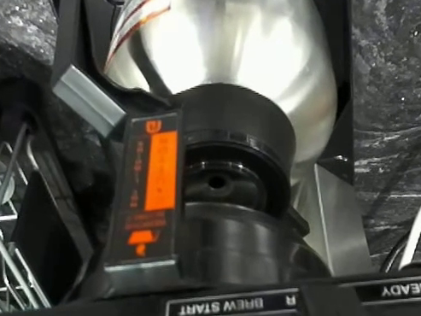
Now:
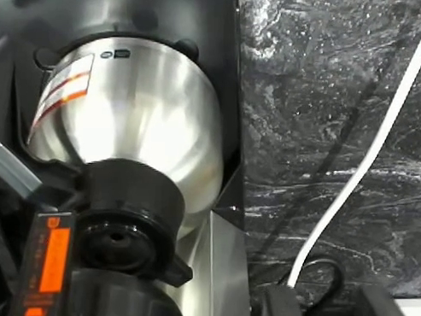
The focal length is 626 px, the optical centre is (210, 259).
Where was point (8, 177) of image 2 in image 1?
[85, 110]
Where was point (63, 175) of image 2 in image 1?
[149, 109]
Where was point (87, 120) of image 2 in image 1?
[171, 42]
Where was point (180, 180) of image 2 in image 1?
[291, 110]
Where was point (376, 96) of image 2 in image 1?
out of view
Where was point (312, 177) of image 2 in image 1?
out of view
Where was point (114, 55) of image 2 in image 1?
out of view
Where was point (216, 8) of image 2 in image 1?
out of view
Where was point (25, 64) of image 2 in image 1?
out of view
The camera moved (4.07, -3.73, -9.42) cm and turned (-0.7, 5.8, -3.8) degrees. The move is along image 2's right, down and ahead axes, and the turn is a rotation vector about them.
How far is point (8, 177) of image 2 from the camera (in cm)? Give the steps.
In image 1: (85, 110)
Lens distortion: small
With the camera's turn undone = (85, 110) rotated by (0.7, -5.8, 3.8) degrees = (28, 88)
Shift in y = 88 - 177 = -89 px
Pixels from centre = 88 - 259 = -171 px
Depth = (focal length * move down - pixels from centre * move ahead) / shift = (626 * (-3.73) - (-171) * (-9.42)) / (-89) = (-2334.98 - 1610.82) / (-89) = -3945.8 / (-89) = 44.3 cm
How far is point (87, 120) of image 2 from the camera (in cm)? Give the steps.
In image 1: (171, 42)
Lens distortion: small
With the camera's turn undone = (171, 42) rotated by (0.7, -5.8, 3.8) degrees = (122, 27)
Shift in y = 27 - 120 = -93 px
Pixels from centre = 27 - 259 = -232 px
Depth = (focal length * move down - pixels from centre * move ahead) / shift = (626 * (-3.73) - (-232) * (-9.42)) / (-93) = (-2334.98 - 2185.44) / (-93) = -4520.42 / (-93) = 48.6 cm
